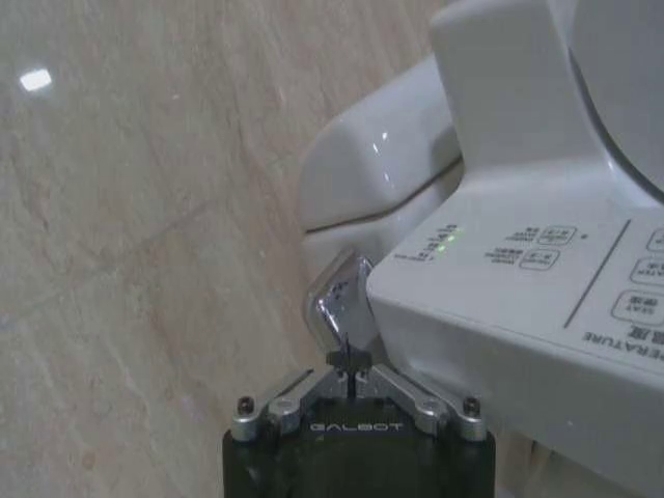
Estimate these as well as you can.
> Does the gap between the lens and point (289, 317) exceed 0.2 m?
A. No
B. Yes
B.
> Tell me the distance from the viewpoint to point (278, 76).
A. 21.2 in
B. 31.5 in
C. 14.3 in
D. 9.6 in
C.
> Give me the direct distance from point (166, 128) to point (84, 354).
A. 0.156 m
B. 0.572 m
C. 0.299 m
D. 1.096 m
A.
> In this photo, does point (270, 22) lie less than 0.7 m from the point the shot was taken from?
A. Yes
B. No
A.
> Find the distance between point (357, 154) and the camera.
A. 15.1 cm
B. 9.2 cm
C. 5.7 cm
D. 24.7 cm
D.
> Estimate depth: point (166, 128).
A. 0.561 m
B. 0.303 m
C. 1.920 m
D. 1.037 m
B.
